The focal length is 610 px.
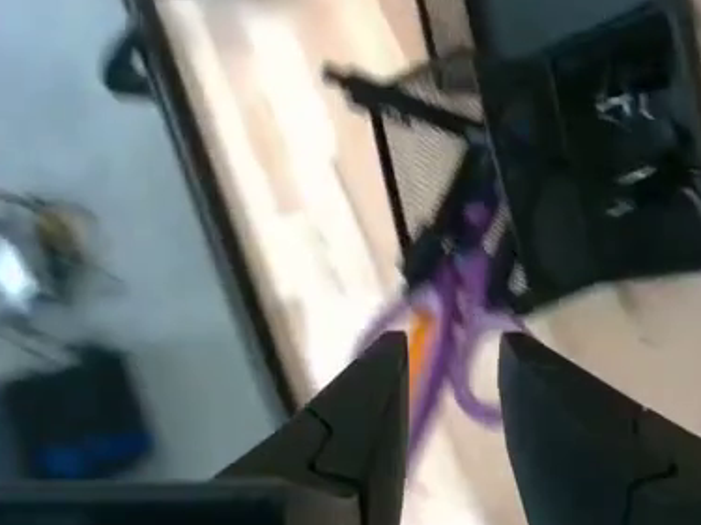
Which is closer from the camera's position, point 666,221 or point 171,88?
point 666,221

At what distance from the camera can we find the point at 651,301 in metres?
0.274

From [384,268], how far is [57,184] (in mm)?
2957

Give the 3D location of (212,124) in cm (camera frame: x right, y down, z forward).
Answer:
(-11.2, -11.4, 50.6)

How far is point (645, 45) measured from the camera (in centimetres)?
22.9

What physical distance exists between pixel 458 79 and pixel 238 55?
281 millimetres

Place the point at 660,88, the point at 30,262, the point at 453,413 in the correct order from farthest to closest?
1. the point at 30,262
2. the point at 453,413
3. the point at 660,88

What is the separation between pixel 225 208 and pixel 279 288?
0.086 m

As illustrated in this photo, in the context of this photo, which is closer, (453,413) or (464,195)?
(464,195)

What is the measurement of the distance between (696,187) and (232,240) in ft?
1.167

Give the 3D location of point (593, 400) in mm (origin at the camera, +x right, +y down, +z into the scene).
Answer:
(31, 18, 75)

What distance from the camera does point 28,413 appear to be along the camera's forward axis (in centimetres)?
241.0

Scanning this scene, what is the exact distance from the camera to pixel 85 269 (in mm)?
2890

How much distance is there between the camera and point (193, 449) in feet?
7.982

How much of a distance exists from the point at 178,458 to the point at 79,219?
118.0 centimetres

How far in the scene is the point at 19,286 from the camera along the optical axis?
311.1 centimetres

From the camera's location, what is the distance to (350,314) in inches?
16.65

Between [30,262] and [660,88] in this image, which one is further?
[30,262]

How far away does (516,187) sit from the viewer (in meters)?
0.239

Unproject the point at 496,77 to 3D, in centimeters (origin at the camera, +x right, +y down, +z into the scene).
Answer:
(5.8, -7.3, 23.4)

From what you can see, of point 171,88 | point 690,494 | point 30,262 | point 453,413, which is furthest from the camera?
point 30,262

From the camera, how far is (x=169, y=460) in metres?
2.581

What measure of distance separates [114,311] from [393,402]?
2857 millimetres
